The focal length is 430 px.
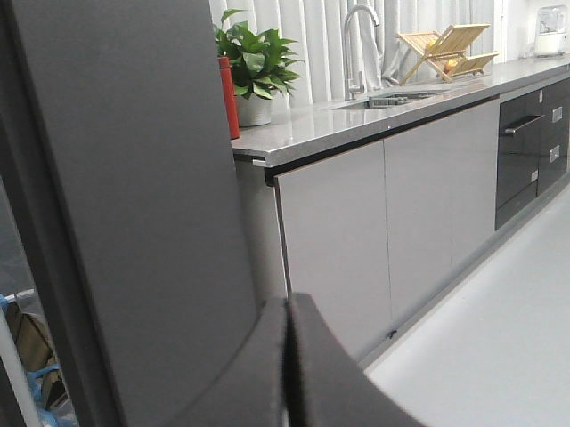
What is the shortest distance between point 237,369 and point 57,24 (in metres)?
0.683

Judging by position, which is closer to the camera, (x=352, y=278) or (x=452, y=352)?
(x=352, y=278)

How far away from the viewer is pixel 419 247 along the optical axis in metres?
1.677

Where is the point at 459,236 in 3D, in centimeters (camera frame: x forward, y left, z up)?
(195.7, -76.2, -14.3)

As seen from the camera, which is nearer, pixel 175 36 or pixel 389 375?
pixel 175 36

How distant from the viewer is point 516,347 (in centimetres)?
175.9

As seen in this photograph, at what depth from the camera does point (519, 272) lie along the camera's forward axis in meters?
2.278

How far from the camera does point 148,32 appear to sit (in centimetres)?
73.2

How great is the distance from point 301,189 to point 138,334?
0.551m

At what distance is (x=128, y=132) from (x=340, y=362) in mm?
709

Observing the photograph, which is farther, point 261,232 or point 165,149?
point 261,232

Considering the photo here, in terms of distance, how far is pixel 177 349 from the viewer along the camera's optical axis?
82.4cm

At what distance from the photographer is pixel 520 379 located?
1.600m

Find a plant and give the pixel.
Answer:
[253,61]

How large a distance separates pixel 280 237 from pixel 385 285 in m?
0.601

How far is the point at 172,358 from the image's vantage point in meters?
0.814

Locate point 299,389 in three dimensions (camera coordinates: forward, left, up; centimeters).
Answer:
(7.9, -0.2, -3.3)

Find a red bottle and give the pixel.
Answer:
(228, 98)

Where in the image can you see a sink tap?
(347, 53)

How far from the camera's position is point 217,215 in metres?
0.893
